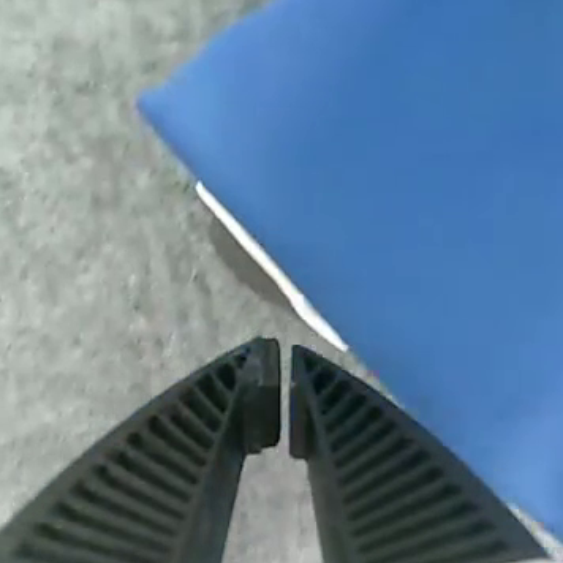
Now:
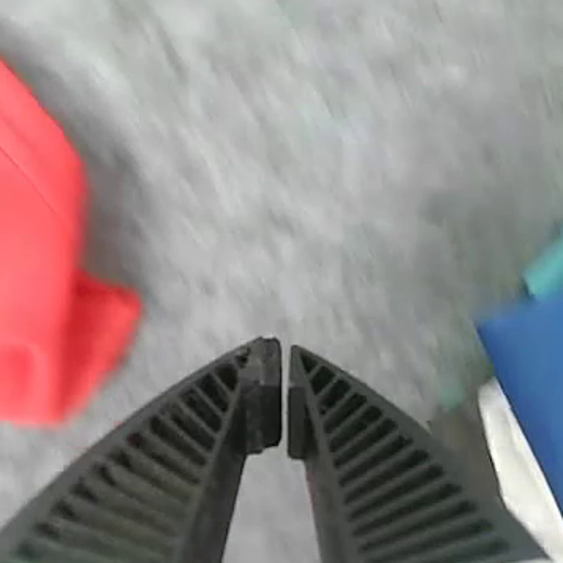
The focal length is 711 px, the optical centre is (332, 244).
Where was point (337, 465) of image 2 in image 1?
on the gripper
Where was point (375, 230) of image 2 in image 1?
[69, 33]
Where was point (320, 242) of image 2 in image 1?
[8, 72]
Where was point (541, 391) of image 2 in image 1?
[216, 163]
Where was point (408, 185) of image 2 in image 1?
out of view
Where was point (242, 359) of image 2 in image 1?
on the gripper
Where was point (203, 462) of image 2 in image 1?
on the gripper
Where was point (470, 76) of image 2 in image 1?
out of view
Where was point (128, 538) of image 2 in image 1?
on the gripper
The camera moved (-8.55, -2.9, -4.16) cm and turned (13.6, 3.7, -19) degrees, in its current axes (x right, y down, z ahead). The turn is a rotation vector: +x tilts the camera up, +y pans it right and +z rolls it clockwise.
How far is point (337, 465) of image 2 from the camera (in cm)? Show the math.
Match in image 1: it moves with the camera, so can't triangulate
Estimated depth ≈ 10.3 cm
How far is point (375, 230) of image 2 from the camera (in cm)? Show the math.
Match in image 1: (69, 33)
Lens distortion: small
With the camera's turn undone = (69, 33) rotated by (-13.6, -3.7, 19) degrees = (86, 124)
Disparity in x = 86 - 375 = -289 px
Pixels from centre = 86 - 332 = -246 px
Depth = (focal length * move right - pixels from centre * move ahead) / disparity = (711 * (-8.55) - (-246) * (-4.16)) / (-289) = (-6079.05 - 1023.36) / (-289) = -7102.41 / (-289) = 24.6 cm
